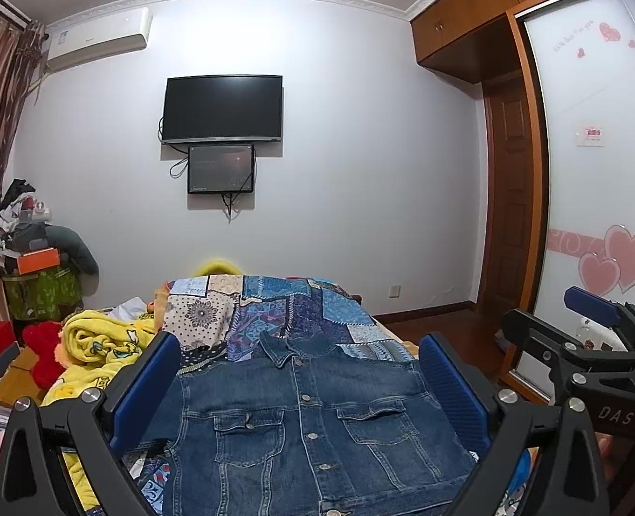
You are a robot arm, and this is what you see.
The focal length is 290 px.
Camera distance of the yellow blanket at (x=103, y=340)? [m] Just the number.
Answer: 0.54
The television at (x=224, y=109) — depth? [m] Just the number.
Answer: 1.46
What's the depth to the jacket at (x=299, y=438)? [m] Just the number.
Answer: 0.40
Estimate the real-world distance between the television at (x=224, y=109) and the jacket at (x=299, y=438). [m] Just the number.
Answer: 1.66
Estimate the distance that separates the patchwork quilt at (x=280, y=312) and the yellow blanket at (x=103, y=340). [m] Just the number.
Answer: 0.53
